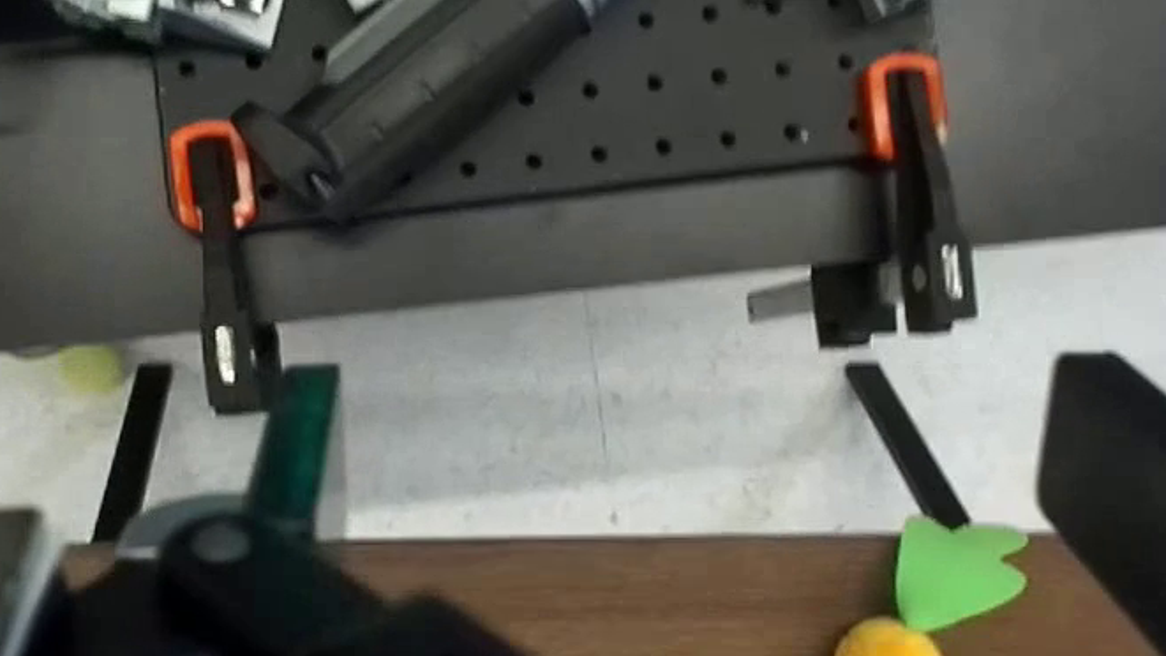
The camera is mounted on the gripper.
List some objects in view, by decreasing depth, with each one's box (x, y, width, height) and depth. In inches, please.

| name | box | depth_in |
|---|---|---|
| orange black clamp | [859, 51, 118, 281] | 20.0 |
| black handheld tool | [748, 51, 231, 296] | 19.8 |
| orange black clamp | [168, 120, 112, 294] | 19.4 |

